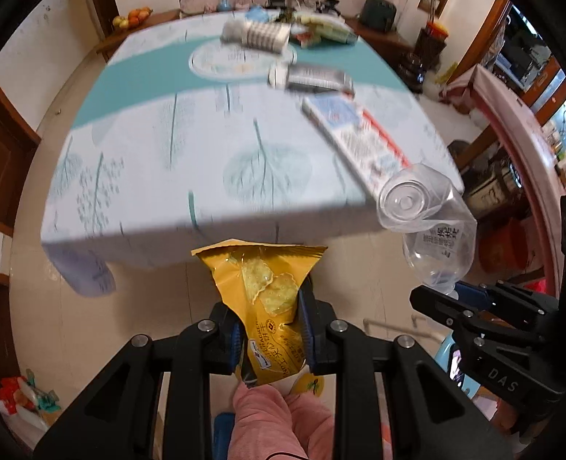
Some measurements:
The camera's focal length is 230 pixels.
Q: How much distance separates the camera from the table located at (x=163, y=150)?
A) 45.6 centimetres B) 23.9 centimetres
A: B)
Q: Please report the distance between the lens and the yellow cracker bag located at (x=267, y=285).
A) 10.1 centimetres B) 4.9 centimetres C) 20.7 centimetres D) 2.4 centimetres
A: A)
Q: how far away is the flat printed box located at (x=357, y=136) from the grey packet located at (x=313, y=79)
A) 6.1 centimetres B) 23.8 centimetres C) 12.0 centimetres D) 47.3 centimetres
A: C)
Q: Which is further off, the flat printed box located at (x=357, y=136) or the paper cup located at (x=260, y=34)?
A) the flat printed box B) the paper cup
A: B)
